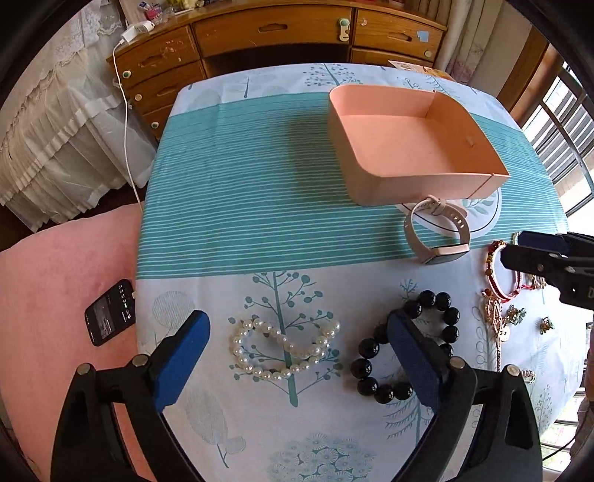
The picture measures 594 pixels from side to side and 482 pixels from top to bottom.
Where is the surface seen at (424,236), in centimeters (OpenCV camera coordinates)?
(11.6, -1.3, 18.1)

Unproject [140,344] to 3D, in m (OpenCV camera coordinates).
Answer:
(-0.141, 0.084, 0.160)

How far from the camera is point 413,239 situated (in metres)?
0.166

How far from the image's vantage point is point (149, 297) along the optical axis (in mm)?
173

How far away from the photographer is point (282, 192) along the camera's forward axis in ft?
0.651

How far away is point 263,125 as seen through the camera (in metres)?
0.229

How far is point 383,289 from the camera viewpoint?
0.169 metres

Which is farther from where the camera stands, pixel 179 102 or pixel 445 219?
pixel 179 102

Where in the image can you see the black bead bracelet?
(369, 348)

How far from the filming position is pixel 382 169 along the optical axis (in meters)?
0.201

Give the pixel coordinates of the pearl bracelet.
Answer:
[284, 350]

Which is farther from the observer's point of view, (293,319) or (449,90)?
(449,90)

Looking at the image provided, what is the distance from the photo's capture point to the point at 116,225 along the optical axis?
359 mm

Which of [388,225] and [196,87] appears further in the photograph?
[196,87]

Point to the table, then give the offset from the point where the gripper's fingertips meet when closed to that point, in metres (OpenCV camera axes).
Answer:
[241,223], offset (-0.046, -0.059, 0.060)

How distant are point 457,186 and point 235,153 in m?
0.221

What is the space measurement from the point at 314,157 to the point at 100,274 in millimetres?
434

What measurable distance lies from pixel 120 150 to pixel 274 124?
0.912 m

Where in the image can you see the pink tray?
(416,148)

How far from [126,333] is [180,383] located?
0.338 meters

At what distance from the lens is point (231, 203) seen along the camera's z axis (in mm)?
197
